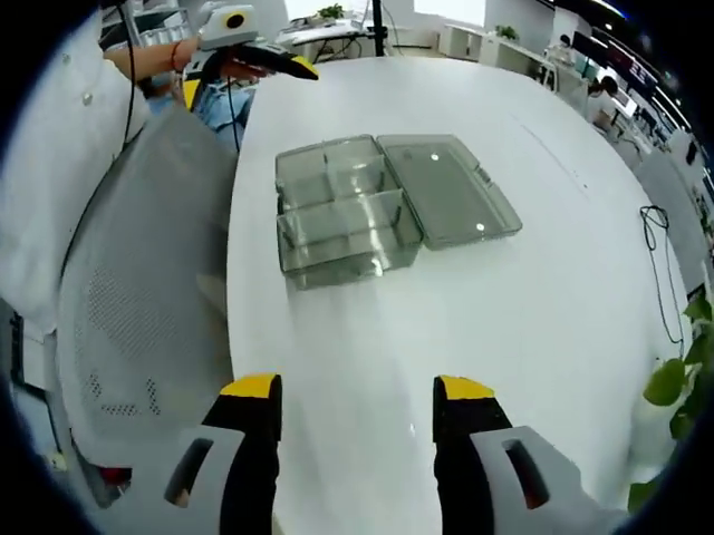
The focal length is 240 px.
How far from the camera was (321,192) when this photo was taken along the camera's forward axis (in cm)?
25.1

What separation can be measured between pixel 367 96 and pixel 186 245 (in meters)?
0.430

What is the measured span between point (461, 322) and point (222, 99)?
4.465ft

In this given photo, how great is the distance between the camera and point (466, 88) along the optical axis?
0.418m

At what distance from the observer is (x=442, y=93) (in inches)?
15.55

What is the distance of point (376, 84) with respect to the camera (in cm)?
41.9

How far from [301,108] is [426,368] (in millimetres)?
485

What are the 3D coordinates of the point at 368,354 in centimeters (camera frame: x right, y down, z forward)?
(0.9, 6.8, 18.9)

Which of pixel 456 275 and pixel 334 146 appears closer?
pixel 456 275

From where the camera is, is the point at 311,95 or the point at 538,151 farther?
the point at 311,95

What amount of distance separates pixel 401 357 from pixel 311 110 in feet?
1.446

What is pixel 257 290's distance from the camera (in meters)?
0.219

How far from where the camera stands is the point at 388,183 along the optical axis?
0.777 feet

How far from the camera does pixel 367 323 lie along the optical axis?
0.656 feet

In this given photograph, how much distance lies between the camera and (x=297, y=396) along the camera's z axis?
17.6cm

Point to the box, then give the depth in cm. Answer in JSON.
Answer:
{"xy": [340, 217], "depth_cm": 21.3}

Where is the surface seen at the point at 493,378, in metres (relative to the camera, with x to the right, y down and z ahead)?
(0.121, 0.093, 0.169)

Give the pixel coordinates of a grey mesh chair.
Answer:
(146, 290)

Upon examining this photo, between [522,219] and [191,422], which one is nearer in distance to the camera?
[191,422]
